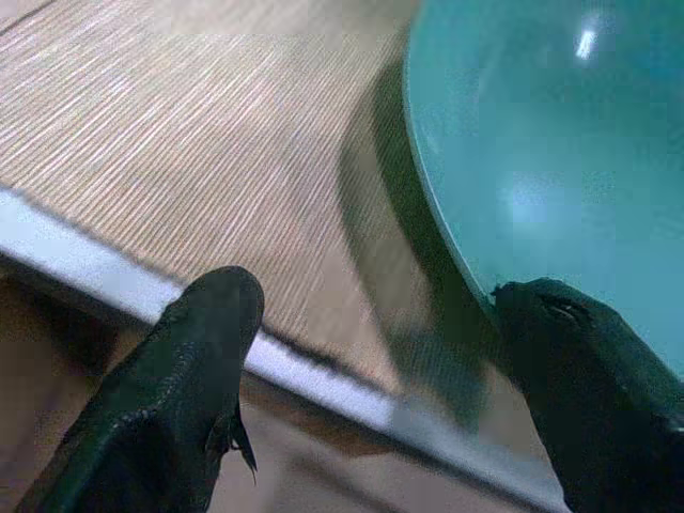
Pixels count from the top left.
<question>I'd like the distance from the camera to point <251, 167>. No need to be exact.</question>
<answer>12 centimetres</answer>
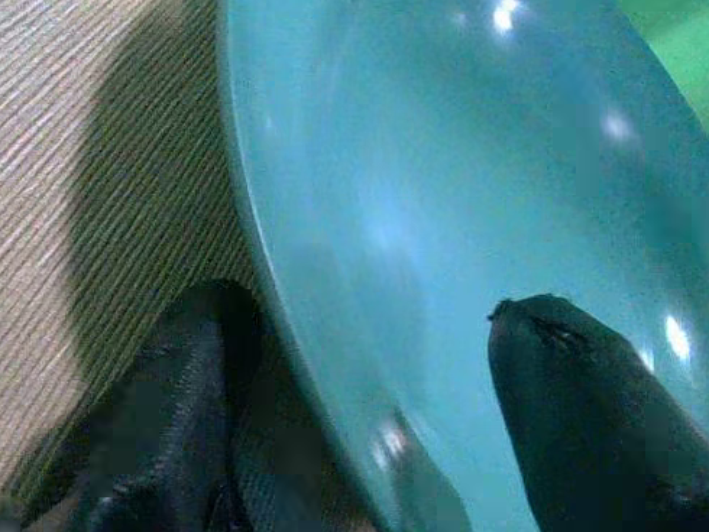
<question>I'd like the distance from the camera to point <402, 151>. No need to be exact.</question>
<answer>14 centimetres</answer>
